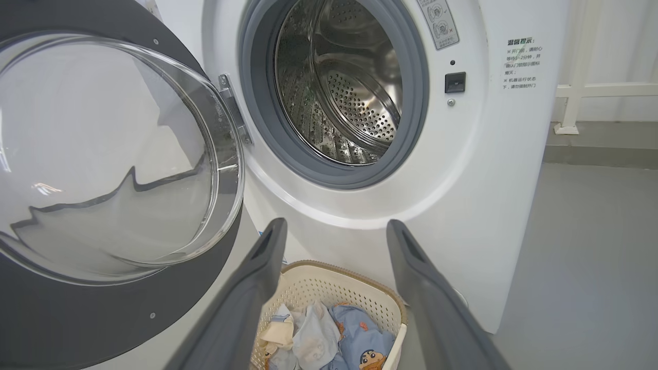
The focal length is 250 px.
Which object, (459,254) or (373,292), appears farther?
(373,292)

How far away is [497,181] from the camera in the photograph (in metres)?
0.288

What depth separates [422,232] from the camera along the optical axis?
15.22 inches

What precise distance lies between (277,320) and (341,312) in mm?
120

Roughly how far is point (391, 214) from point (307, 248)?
0.251 meters

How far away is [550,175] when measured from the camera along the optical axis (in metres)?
0.806

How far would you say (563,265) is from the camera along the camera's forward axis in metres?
0.533

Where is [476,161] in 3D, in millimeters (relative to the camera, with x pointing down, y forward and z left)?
(-26, 290, -171)

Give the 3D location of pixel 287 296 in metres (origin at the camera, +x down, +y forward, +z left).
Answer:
(0.233, 0.522, 0.085)

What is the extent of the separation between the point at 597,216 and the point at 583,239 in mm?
119

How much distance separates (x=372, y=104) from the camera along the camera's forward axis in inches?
25.10

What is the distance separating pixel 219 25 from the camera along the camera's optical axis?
390 millimetres

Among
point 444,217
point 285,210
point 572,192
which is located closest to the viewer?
point 444,217

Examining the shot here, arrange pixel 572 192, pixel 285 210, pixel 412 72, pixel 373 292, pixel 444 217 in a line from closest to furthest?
pixel 412 72, pixel 444 217, pixel 373 292, pixel 285 210, pixel 572 192

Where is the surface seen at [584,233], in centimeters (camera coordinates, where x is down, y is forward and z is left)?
(12.2, 59.6, -63.1)

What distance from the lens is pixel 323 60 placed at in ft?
1.944

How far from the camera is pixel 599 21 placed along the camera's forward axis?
70.5 centimetres

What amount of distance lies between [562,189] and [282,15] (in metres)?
0.909

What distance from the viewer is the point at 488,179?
29.2cm

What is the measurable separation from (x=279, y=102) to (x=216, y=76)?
116 mm

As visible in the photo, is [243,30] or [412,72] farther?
[243,30]

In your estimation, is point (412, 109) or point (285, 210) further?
point (285, 210)

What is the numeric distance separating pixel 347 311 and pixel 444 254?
0.710 feet
